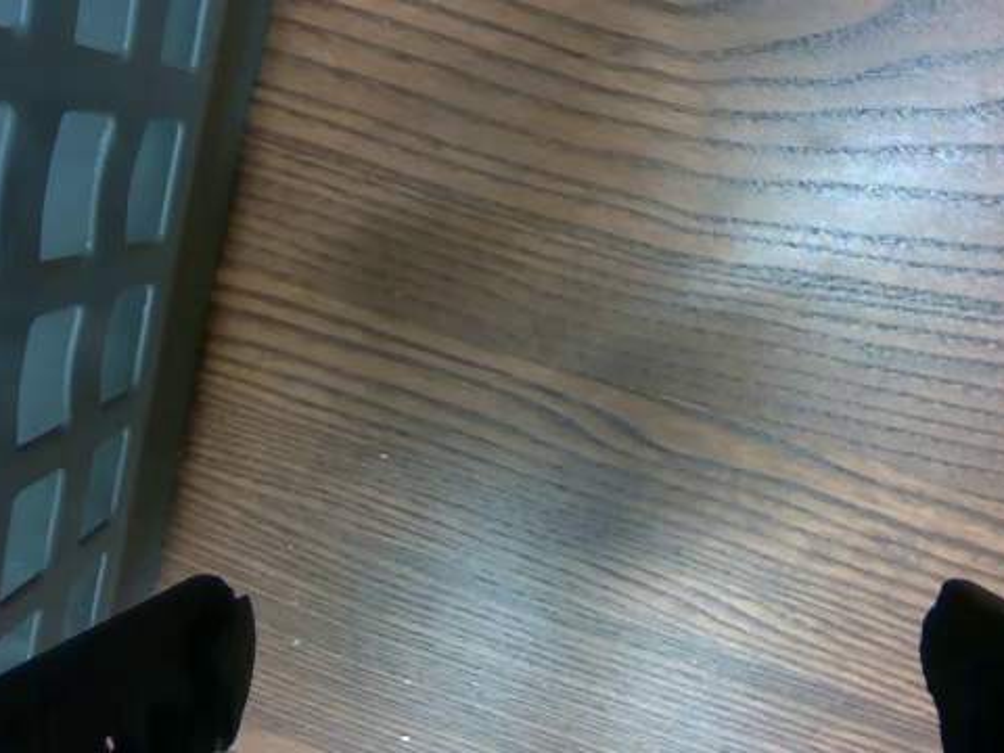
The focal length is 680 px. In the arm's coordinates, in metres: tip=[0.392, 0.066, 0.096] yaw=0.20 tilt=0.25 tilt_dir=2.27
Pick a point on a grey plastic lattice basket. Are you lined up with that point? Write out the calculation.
Grey plastic lattice basket: at (72, 97)
Going straight down, the gripper lands at: (605, 411)
Error right in the image: about -0.081 m
Error up in the image: about 0.073 m
Image right, in the arm's axes = (cos(yaw), sin(yaw)) = (cos(0.20), sin(0.20)) = (0.980, 0.199)
Image up, in the arm's axes = (-sin(yaw), cos(yaw)) = (-0.199, 0.980)
Move = error right * image right + error up * image up = -0.081 * (0.980, 0.199) + 0.073 * (-0.199, 0.980) = (-0.094, 0.055) m
New position = tip + move = (0.392, 0.066) + (-0.094, 0.055) = (0.298, 0.121) m
Length of the move = sqrt((-0.094)^2 + 0.055^2) = 0.109 m
Lined up (within 0.02 m)? 0.109 >= 0.02, so no
